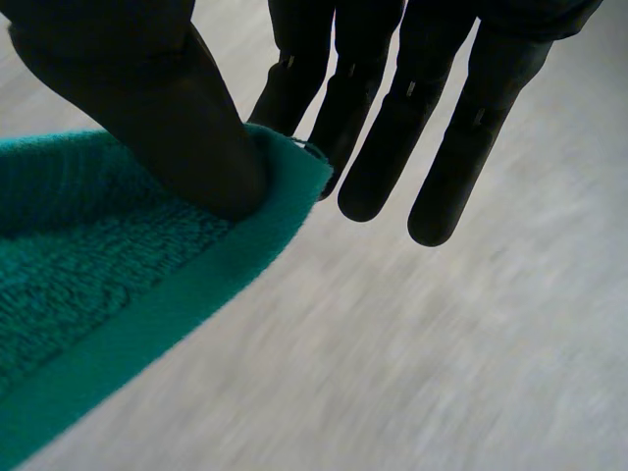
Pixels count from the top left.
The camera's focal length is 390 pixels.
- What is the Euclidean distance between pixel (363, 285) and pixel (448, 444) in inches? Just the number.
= 10
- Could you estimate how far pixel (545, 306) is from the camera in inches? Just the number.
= 24
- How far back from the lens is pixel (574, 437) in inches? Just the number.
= 23
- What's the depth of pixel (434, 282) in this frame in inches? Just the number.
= 23
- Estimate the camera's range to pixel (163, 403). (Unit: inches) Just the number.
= 18
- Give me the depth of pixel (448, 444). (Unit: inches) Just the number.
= 21
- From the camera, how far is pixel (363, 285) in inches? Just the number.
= 22
